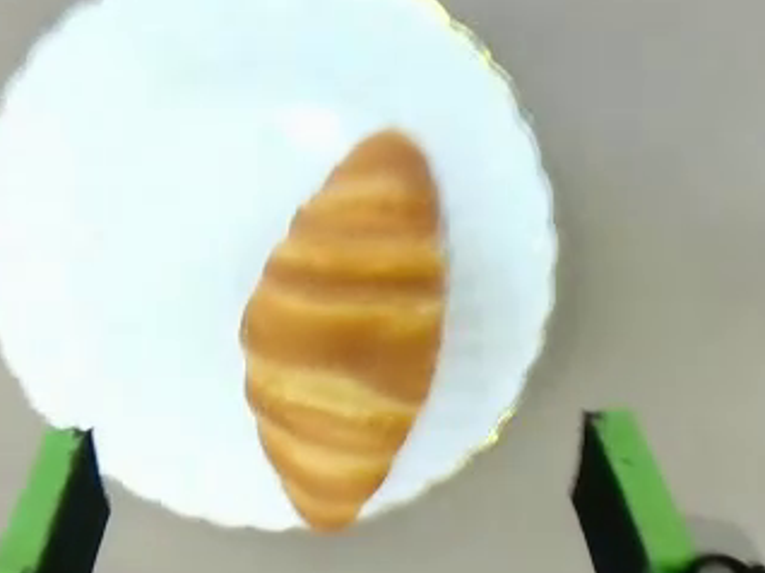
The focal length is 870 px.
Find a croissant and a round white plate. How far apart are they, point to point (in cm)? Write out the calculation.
Croissant: at (350, 326), depth: about 27.5 cm
Round white plate: at (131, 162), depth: about 31.7 cm
Gap across the image: about 9.5 cm
Depth gap = 31.7 - 27.5 = 4.2 cm
Total distance = sqrt(gap across the image^2 + depth gap^2) = sqrt(9.5^2 + 4.2^2) = 10.4 cm
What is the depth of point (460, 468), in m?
0.322
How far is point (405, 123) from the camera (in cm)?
29.5
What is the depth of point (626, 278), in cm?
29.7
